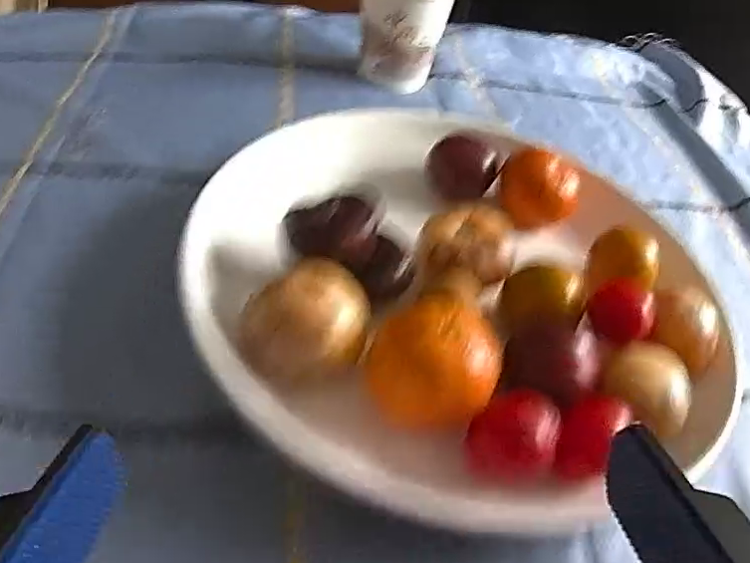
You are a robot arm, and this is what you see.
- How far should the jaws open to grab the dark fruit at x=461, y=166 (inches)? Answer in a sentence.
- To grasp the dark fruit at x=461, y=166, the gripper must open about 1.5 in.
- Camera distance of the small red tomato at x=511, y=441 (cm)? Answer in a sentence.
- From the lens, the small red tomato at x=511, y=441 is about 19.3 cm away.
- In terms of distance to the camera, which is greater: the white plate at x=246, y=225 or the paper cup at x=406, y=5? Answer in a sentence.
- Given the white plate at x=246, y=225 and the paper cup at x=406, y=5, the farther one from the lens is the paper cup.
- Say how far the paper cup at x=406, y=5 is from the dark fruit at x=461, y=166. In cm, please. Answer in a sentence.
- The Euclidean distance from the paper cup at x=406, y=5 to the dark fruit at x=461, y=166 measures 15.8 cm.
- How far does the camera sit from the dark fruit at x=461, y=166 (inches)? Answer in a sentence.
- The dark fruit at x=461, y=166 appears at a camera distance of 12.8 in.
